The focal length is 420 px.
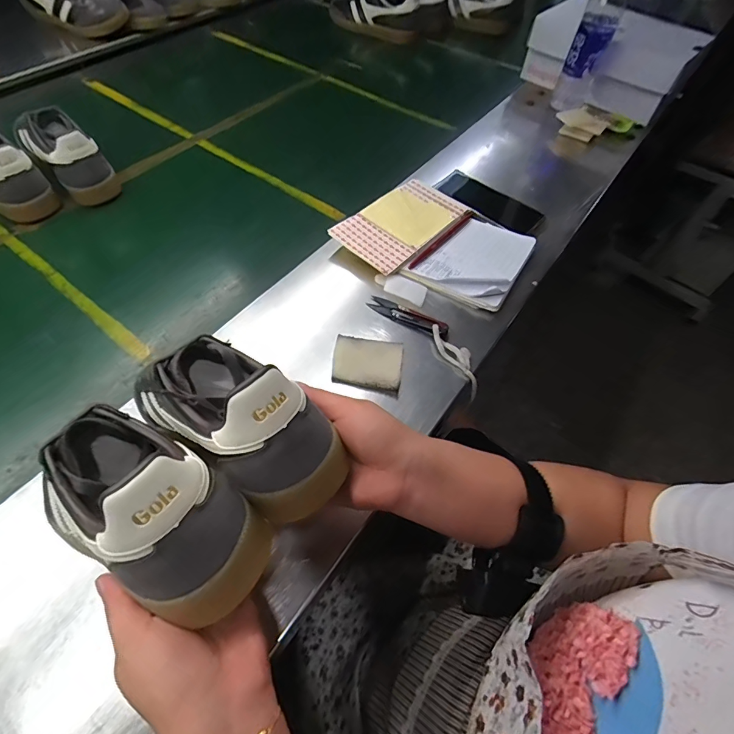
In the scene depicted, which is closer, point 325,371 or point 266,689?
point 266,689

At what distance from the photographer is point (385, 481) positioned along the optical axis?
284mm

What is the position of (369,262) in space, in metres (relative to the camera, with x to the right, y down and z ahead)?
(0.003, -0.134, 0.540)

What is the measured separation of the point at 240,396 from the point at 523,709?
21.0 cm

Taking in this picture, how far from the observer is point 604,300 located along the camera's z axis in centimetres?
146.5

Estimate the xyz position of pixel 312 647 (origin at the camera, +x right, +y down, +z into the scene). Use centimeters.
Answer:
(-5.9, 30.4, 46.0)

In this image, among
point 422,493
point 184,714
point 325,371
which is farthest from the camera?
point 325,371

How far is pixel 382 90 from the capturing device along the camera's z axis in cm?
113.5

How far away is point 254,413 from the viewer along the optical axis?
0.234 m

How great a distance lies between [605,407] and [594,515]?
112.6 cm

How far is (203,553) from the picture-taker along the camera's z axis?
21.6 centimetres

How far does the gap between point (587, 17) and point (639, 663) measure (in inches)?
38.03

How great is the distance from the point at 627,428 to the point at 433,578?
107.9 centimetres

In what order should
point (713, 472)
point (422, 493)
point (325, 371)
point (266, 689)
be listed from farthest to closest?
1. point (713, 472)
2. point (325, 371)
3. point (422, 493)
4. point (266, 689)

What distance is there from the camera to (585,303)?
1.470 m

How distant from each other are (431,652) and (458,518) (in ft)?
0.609

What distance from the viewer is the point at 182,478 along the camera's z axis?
0.214 metres

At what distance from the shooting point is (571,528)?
0.304 meters

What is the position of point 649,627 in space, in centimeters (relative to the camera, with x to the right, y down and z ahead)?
(14.3, 13.2, 21.5)

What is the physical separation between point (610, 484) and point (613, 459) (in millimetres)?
1127

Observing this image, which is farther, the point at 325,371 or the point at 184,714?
the point at 325,371

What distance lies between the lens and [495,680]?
0.234 m
